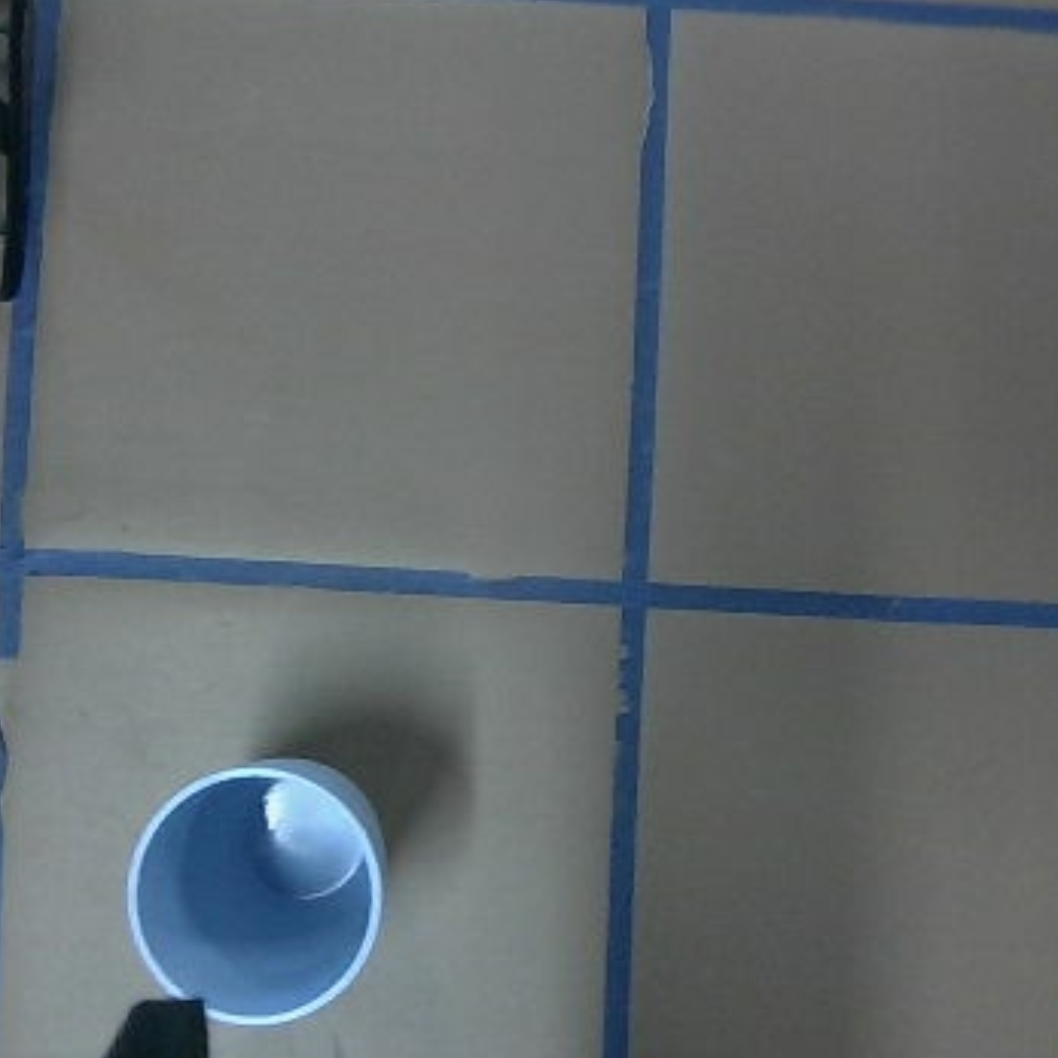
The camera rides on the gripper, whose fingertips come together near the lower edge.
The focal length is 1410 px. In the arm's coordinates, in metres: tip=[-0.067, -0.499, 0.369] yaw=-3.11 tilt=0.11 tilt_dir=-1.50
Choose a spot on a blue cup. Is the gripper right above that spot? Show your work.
Blue cup: at (257, 897)
Going straight down, the gripper lands at: (559, 683)
Gap right in the picture ≈ -0.111 m
Gap up in the picture ≈ -0.076 m
Picture right, in the arm's axes = (cos(yaw), sin(yaw)) = (cos(-3.11), sin(-3.11)) = (-1.000, -0.032)
Picture up, in the arm's axes = (-sin(yaw), cos(yaw)) = (0.032, -1.000)
Move = gap right × picture right + gap up × picture up = -0.111 × (-1.000, -0.032) + (-0.076) × (0.032, -1.000) = (0.109, 0.080) m
Target = tip + move = (-0.067, -0.499) + (0.109, 0.080) = (0.042, -0.419) m
Length of the move = √(0.109² + 0.080²) = 0.135 m
Lined up (within 0.02 m)? 0.135 ≥ 0.02, so no
